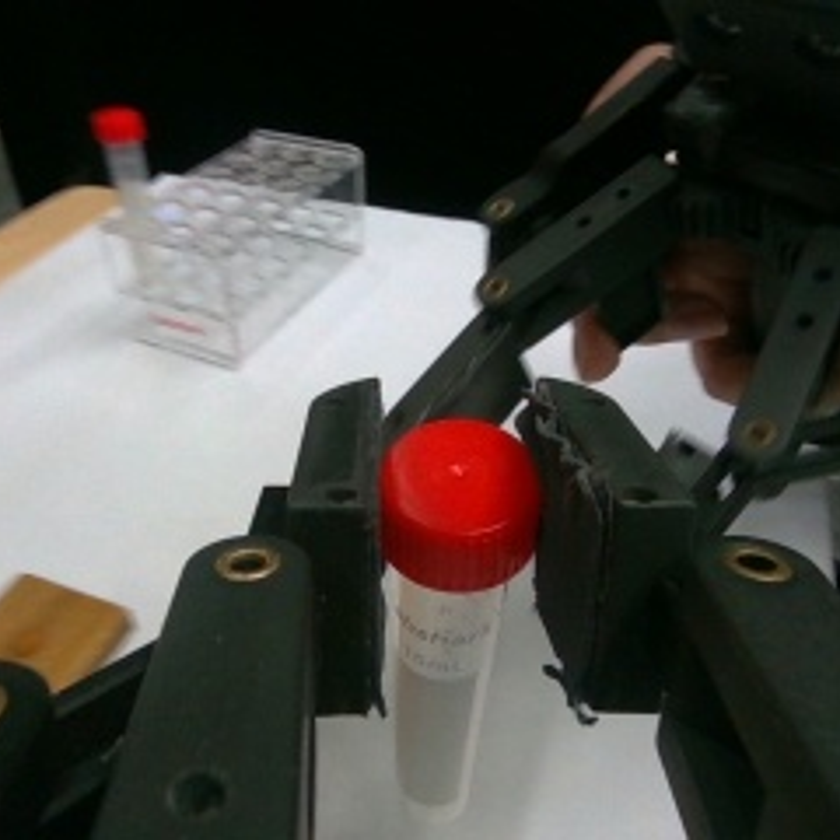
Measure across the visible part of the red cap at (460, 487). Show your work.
Real size ≈ 2.0 cm
Edges: (460, 421), (460, 589)
Apparent size = 589 − 421 = 168 px
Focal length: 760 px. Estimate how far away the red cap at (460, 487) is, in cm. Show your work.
Distance from the camera = focal length × real size / apparent size = 760 × 2.0 / 168 = 9.0 cm
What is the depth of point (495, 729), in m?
0.260
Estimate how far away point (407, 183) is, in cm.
99.4
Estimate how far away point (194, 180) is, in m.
0.449
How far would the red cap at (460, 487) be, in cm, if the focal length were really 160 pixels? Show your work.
Distance from the camera = focal length × real size / apparent size = 160 × 2.0 / 168 = 1.9 cm
